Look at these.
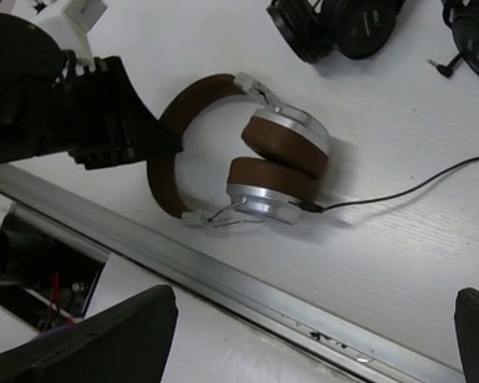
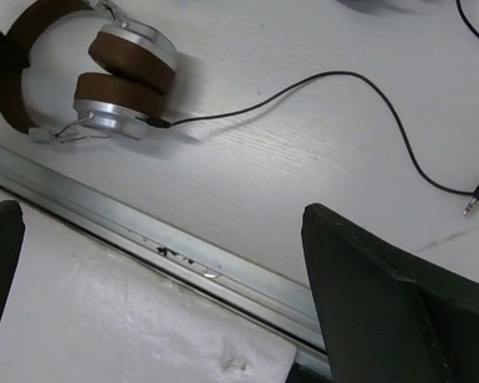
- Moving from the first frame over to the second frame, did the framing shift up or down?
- down
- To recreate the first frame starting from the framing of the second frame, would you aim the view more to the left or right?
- left
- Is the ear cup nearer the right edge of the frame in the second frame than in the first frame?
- no
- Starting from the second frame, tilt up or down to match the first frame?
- up
